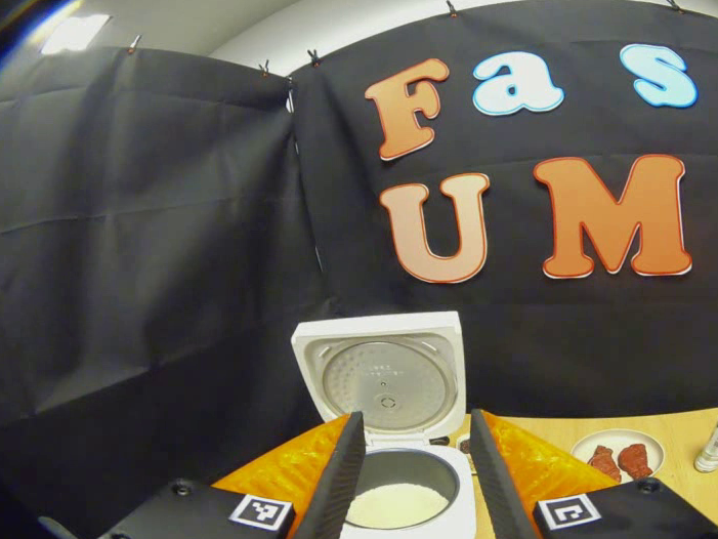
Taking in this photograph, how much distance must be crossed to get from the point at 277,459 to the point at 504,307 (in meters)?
0.77

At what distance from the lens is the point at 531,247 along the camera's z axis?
69.6 centimetres

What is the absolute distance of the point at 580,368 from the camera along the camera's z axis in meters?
0.63

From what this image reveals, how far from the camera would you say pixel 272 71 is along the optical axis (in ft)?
4.05

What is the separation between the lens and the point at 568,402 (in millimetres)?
652

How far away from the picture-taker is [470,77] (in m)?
0.73

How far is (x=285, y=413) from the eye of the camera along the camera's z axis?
0.91 m

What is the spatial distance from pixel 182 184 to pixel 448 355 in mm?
816

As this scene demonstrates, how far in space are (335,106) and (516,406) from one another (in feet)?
4.17

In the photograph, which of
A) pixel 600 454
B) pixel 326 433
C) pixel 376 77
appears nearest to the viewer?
pixel 326 433

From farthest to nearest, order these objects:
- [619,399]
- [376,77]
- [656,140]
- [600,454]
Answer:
[376,77] > [619,399] > [656,140] > [600,454]

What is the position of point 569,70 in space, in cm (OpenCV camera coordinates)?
(49.8, -59.5, 55.1)

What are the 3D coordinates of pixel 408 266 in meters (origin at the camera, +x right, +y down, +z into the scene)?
(0.144, -0.009, 0.955)

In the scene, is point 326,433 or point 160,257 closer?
point 326,433

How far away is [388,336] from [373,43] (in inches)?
45.40

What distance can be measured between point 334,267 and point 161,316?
65.1 centimetres

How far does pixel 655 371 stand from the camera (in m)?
0.50

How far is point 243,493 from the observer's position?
7.6 centimetres

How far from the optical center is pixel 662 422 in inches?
16.27

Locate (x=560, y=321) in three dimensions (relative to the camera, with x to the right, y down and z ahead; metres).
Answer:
(0.478, 0.139, 0.664)

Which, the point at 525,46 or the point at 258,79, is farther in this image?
the point at 258,79

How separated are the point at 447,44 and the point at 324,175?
26.18 inches
